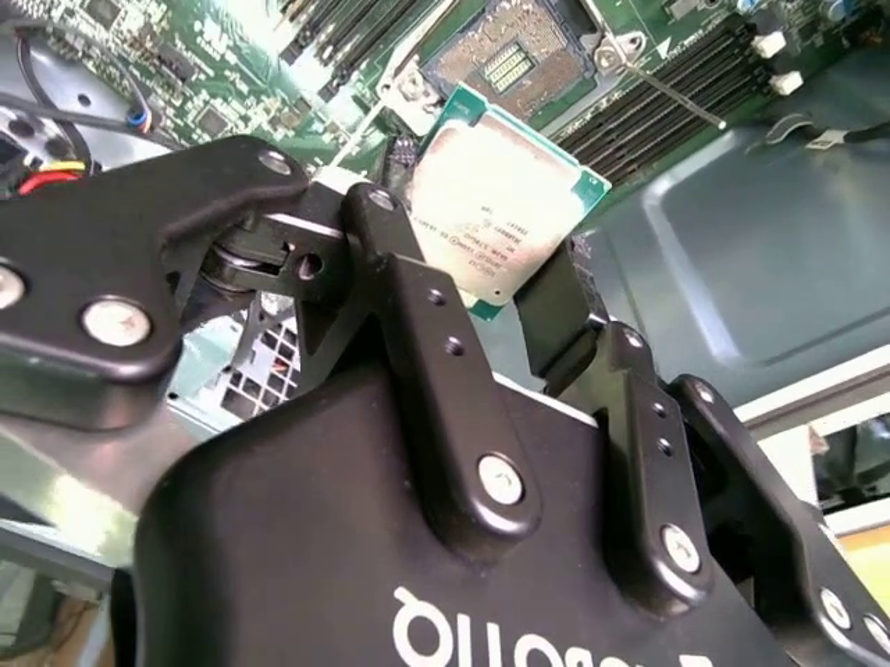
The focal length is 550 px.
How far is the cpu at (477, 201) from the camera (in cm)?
15.0
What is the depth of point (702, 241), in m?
0.236
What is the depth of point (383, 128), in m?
0.262
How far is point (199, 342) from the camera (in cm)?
24.7
